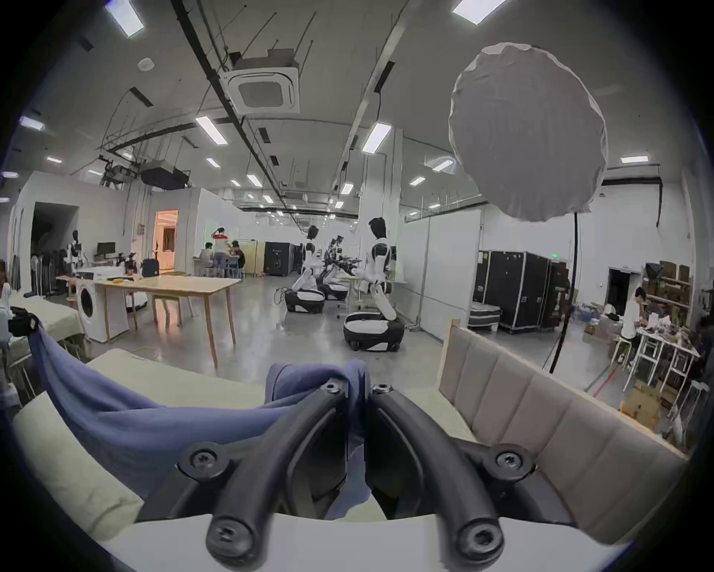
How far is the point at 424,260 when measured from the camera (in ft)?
10.41

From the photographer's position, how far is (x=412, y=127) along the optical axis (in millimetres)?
4794

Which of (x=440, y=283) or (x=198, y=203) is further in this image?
(x=198, y=203)

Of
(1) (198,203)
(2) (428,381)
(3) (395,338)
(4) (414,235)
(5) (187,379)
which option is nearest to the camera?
(5) (187,379)

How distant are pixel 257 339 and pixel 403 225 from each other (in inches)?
123.93

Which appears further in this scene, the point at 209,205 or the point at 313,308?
the point at 209,205

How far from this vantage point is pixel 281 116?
178.67 inches

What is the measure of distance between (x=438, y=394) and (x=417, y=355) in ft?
4.98

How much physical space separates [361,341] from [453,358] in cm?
155.2

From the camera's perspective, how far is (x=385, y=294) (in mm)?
2474

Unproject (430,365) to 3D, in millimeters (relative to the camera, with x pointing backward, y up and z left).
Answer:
(-2108, -855, -793)

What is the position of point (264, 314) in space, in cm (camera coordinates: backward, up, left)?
(-340.8, -47.9, 159.6)

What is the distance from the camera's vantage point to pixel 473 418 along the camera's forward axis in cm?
62.4

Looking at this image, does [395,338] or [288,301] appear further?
[288,301]

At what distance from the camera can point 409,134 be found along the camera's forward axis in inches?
204.22

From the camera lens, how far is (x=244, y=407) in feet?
2.25

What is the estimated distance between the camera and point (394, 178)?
554.4 centimetres

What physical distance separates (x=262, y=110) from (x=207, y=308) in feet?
9.76

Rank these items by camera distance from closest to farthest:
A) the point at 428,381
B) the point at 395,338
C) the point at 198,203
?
the point at 428,381
the point at 395,338
the point at 198,203

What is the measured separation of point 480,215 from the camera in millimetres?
2080

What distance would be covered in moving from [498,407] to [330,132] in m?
7.24

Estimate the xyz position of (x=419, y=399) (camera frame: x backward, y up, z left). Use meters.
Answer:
(-0.856, -0.521, -0.286)

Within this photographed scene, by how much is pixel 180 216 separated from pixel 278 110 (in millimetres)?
5450
